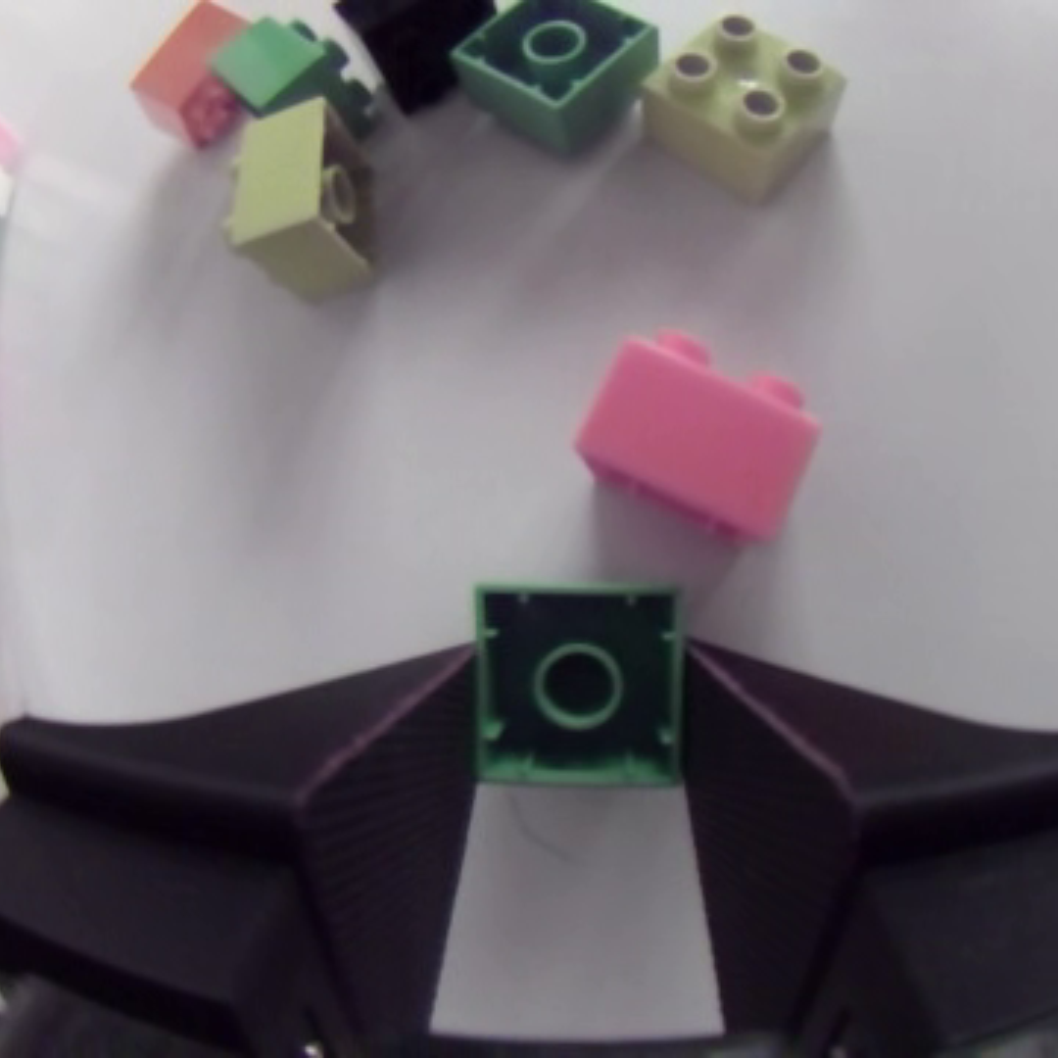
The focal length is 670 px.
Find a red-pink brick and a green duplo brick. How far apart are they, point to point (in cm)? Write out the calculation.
Red-pink brick: at (692, 436), depth ≈ 9.3 cm
Green duplo brick: at (580, 683), depth ≈ 9.9 cm
Difference in the image plane ≈ 4.1 cm
Depth difference = 9.9 − 9.3 = 0.6 cm
Distance = √(difference in the image plane² + depth difference²) = √(4.1² + 0.6²) = 4.1 cm
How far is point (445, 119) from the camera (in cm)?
14.1
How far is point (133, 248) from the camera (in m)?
0.150
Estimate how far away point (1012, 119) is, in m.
0.125
